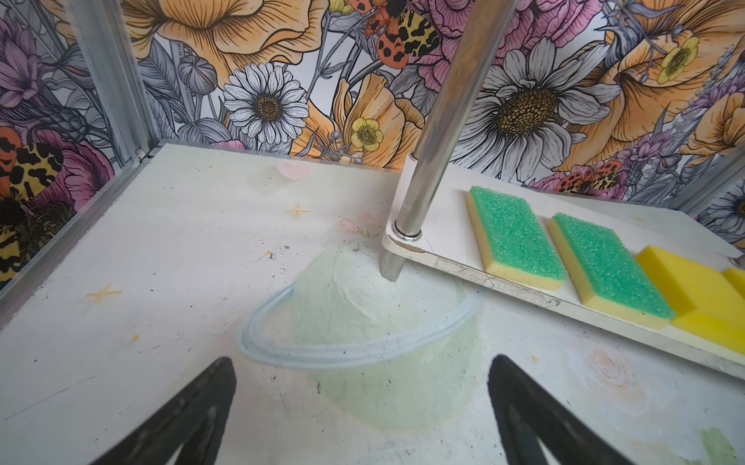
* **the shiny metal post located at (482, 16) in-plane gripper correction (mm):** right 72, then up 120
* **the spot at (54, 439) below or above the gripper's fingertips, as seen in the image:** below
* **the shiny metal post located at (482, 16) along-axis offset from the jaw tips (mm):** 124
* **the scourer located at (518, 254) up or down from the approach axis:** down
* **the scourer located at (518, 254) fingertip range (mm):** 201
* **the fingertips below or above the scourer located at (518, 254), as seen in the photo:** below
